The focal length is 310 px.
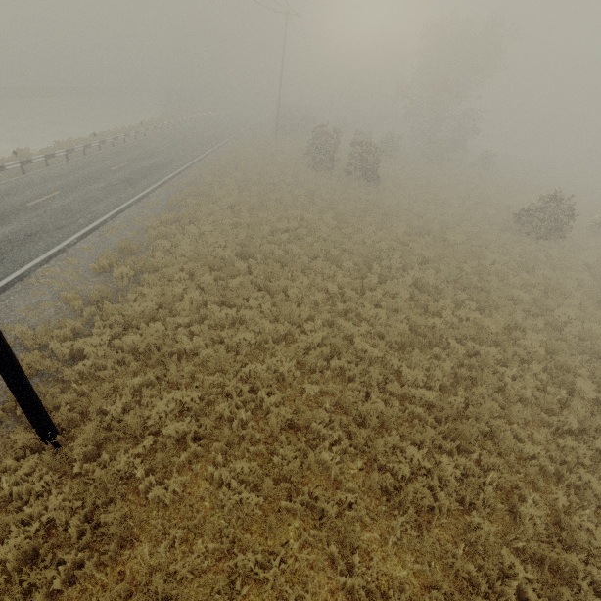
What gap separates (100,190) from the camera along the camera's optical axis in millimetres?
17458

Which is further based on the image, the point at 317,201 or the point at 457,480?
the point at 317,201

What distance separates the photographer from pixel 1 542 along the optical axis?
5.00 metres

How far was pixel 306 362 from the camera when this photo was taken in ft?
28.5

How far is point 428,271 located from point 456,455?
28.0 feet

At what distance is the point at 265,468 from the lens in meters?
6.45

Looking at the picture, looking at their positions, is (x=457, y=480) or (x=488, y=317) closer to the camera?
(x=457, y=480)

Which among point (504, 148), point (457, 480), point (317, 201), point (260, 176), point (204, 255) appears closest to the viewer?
point (457, 480)

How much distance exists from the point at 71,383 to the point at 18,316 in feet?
11.0

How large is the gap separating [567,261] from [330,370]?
16001 mm

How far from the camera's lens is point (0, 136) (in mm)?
28566

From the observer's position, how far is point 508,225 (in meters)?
20.9

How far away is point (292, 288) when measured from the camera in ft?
36.0

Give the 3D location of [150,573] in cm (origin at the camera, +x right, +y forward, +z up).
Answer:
(-239, 491, -433)

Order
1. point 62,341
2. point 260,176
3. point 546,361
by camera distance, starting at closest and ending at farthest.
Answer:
point 62,341 → point 546,361 → point 260,176

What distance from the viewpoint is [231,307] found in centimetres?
1069

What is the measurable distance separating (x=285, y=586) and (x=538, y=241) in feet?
69.6

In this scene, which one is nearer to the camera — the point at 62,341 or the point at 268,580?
the point at 268,580

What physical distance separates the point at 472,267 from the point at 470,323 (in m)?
5.45
